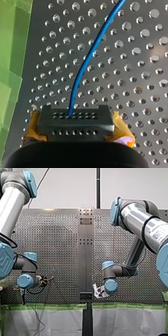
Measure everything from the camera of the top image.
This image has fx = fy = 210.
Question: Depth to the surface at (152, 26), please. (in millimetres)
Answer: 216 millimetres.

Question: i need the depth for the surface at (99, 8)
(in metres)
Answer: 0.228 metres.

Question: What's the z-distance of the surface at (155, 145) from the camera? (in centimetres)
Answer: 26.4 centimetres.

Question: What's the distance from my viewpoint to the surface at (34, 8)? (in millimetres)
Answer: 255 millimetres.

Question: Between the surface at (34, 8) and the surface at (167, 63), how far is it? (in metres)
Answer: 0.165 metres.

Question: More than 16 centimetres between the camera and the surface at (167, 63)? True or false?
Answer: True.

